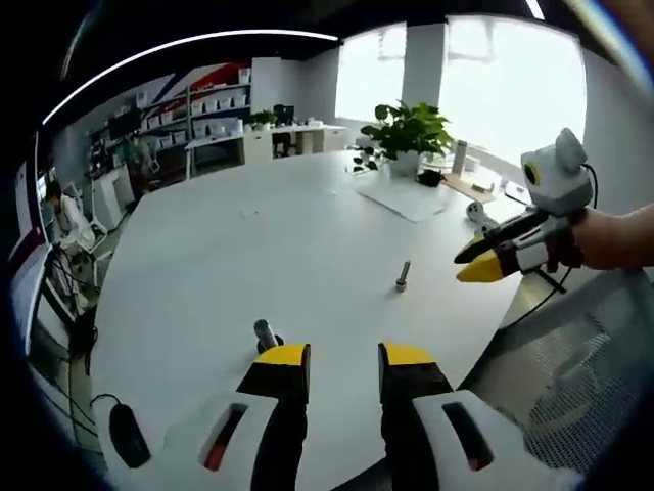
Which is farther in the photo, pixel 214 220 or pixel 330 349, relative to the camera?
pixel 214 220

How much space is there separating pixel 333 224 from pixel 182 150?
5.330 m

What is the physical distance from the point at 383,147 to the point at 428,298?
72.5 cm

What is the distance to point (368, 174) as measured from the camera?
0.889 m

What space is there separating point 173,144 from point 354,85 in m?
4.336

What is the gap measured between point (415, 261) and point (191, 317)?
1.417ft

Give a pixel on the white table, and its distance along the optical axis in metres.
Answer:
(254,235), 0.471 metres

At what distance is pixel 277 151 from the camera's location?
395.8 cm

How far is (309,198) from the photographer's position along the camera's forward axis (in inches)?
25.34

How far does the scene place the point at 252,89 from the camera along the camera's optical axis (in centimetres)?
395.0

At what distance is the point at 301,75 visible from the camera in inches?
167.99

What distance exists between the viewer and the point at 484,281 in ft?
0.594

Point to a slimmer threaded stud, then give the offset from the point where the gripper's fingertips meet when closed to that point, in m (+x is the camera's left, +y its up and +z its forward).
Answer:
(403, 275), offset (-0.104, 0.005, 0.218)

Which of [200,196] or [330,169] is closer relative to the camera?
[200,196]

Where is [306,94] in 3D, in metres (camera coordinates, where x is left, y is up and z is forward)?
(0.877, 3.806, 4.343)

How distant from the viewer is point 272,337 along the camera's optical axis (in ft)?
0.735

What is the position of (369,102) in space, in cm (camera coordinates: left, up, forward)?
(-49.5, 256.1, 317.8)

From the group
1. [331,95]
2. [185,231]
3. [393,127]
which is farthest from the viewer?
[331,95]

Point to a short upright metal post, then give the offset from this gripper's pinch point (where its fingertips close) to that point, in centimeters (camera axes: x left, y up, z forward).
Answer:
(267, 335), offset (7.9, -4.5, 9.0)

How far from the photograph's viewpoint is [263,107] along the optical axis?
4309mm
